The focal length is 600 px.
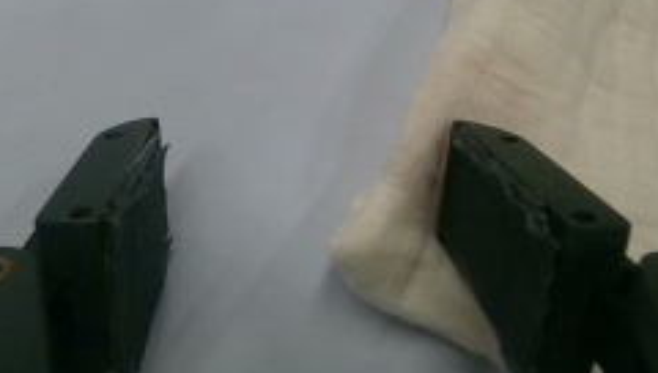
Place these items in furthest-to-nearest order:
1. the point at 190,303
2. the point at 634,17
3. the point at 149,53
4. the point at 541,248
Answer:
the point at 634,17, the point at 149,53, the point at 190,303, the point at 541,248

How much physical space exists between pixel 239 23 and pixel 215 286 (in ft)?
0.20

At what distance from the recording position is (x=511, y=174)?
0.09 m

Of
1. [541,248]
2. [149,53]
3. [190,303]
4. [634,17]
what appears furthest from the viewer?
[634,17]

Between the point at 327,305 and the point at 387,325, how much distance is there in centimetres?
1.1

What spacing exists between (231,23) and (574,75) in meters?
0.07

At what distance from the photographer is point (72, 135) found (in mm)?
113

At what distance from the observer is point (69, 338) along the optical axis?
71mm

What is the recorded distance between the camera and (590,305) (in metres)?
0.08

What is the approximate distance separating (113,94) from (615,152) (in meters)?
0.10

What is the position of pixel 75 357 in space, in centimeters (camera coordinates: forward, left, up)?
(7.2, 3.2, -2.2)

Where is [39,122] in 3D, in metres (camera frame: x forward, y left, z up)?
(0.113, 0.058, 0.013)

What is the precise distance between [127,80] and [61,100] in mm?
14

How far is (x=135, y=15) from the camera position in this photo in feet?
0.42

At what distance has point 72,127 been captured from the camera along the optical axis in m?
0.11

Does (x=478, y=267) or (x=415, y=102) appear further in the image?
(x=415, y=102)

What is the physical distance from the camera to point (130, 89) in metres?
0.12

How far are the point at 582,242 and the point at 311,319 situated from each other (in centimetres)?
4.7

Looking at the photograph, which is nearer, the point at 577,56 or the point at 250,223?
the point at 250,223

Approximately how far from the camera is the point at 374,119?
0.12m

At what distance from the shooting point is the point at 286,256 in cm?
10.8

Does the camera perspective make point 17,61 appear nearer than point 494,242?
No

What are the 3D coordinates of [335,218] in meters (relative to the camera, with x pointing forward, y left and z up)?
(0.112, -0.001, -0.006)
